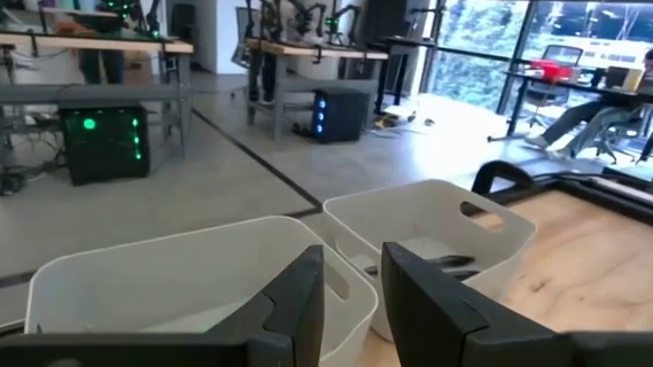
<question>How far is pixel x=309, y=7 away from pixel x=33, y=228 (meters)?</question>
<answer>2.890</answer>
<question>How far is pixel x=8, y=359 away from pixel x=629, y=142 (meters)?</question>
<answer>5.151</answer>
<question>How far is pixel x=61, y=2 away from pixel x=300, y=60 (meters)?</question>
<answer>2.029</answer>
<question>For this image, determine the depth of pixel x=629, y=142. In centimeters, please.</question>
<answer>400.7</answer>
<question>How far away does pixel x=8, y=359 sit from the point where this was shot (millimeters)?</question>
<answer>35</answer>
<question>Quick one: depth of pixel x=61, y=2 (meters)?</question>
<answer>2.319</answer>
